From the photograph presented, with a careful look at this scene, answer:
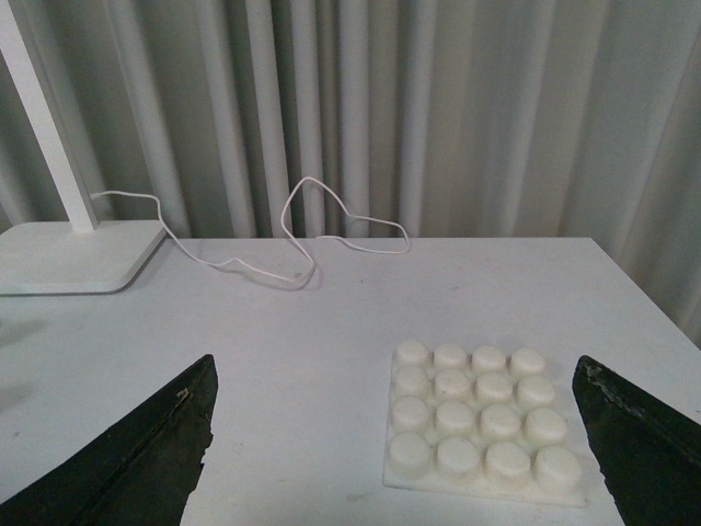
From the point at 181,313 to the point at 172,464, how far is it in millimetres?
391

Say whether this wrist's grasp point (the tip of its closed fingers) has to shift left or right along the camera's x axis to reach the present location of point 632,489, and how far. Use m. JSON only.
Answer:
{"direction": "right", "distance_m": 0.045}

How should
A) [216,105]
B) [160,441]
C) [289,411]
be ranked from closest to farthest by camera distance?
[160,441] → [289,411] → [216,105]

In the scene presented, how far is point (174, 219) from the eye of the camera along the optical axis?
599mm

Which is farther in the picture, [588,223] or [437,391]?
[588,223]

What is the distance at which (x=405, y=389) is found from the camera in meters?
0.34

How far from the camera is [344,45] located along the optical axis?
481 millimetres

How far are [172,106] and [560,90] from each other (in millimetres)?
481

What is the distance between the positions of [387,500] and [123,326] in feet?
1.00

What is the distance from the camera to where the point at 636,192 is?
0.54 m

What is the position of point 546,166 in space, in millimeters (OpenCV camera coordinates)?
(260, -136, 579)

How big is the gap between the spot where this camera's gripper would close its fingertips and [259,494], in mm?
228

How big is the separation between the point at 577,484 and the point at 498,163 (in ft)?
1.33

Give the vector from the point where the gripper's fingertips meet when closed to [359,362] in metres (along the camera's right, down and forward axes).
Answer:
(0.000, 0.060, 0.284)

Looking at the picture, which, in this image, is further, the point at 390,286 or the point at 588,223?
the point at 588,223

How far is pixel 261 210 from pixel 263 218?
12 millimetres

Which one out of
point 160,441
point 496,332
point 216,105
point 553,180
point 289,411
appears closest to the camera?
point 160,441

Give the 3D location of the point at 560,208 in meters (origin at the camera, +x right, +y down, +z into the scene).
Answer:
(0.298, -0.085, 0.619)

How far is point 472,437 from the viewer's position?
0.31 m

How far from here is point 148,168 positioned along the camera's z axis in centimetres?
57.4

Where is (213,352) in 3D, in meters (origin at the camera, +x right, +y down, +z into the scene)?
(-0.125, 0.076, 0.396)

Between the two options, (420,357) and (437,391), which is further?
(420,357)

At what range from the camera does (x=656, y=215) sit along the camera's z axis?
584 mm

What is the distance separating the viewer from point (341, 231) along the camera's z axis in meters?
0.60

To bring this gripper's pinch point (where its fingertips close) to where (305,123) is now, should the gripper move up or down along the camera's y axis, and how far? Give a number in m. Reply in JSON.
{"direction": "up", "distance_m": 0.196}

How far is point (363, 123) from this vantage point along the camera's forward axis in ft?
1.72

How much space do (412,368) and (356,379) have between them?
0.157 ft
